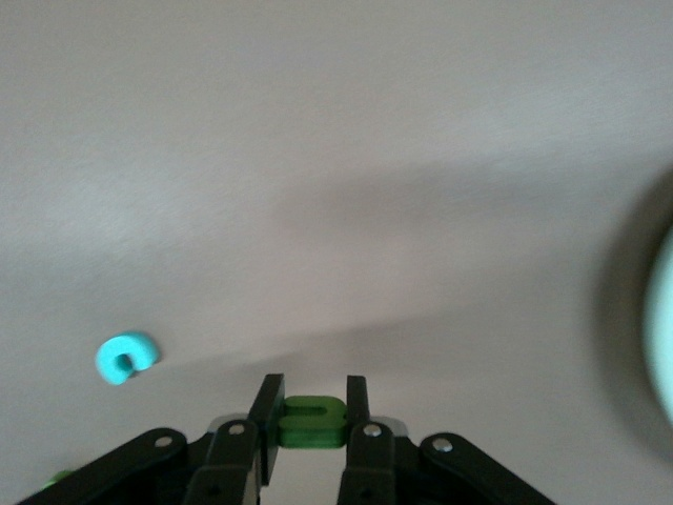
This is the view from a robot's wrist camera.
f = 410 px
- how far away is the bluish-green curved letter at (127, 359) from the green letter at (311, 421)
- About 11.1 cm.
- Would the green letter at (311, 421) be farther from the viewpoint than the spot at (136, 221)? Return a boolean.
- False
- What is the depth value of the spot at (171, 457)?
- It's 10.7 cm away.
